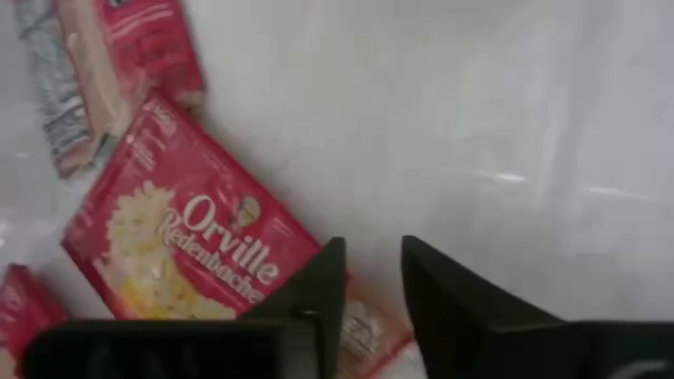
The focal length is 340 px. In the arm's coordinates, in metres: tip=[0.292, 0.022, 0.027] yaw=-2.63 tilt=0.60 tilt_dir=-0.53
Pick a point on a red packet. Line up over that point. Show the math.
Red packet: pixel (143, 25)
Spot straight below the gripper: (388, 247)
Offset right in the picture ≈ -0.125 m
Offset up in the picture ≈ 0.114 m
Picture right, in the arm's axes = (cos(yaw), sin(yaw)) = (cos(-2.63), sin(-2.63)) = (-0.872, -0.490)
Picture up, in the arm's axes = (-sin(yaw), cos(yaw)) = (0.490, -0.872)
Move = offset right * picture right + offset up * picture up = -0.125 * (-0.872, -0.490) + 0.114 * (0.490, -0.872) = (0.165, -0.038) m
Target = tip + move = (0.292, 0.022) + (0.165, -0.038) = (0.457, -0.016) m
Length of the move = sqrt(0.165^2 + (-0.038)^2) = 0.169 m
Lined up already (within 0.02 m)? 0.169 >= 0.02, so no
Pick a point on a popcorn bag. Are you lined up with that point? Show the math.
Popcorn bag: pixel (185, 243)
Spot straight below the gripper: (388, 247)
Offset right in the picture ≈ -0.085 m
Offset up in the picture ≈ 0.001 m
Picture right, in the arm's axes = (cos(yaw), sin(yaw)) = (cos(-2.63), sin(-2.63)) = (-0.872, -0.490)
Picture up, in the arm's axes = (-sin(yaw), cos(yaw)) = (0.490, -0.872)
Move = offset right * picture right + offset up * picture up = -0.085 * (-0.872, -0.490) + 0.001 * (0.490, -0.872) = (0.075, 0.041) m
Target = tip + move = (0.292, 0.022) + (0.075, 0.041) = (0.367, 0.063) m
Length of the move = sqrt(0.075^2 + 0.041^2) = 0.085 m
Lined up (within 0.02 m)? 0.085 >= 0.02, so no
